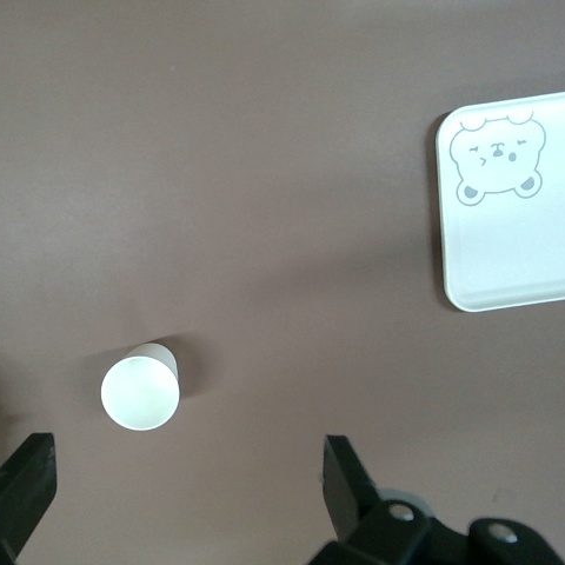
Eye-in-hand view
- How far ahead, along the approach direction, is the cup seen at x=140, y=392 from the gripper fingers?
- Around 28.0 centimeters forward.
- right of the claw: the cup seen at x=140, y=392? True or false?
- False
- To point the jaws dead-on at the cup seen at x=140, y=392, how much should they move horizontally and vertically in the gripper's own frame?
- Move the gripper 6.6 centimeters left and 6.6 centimeters down.
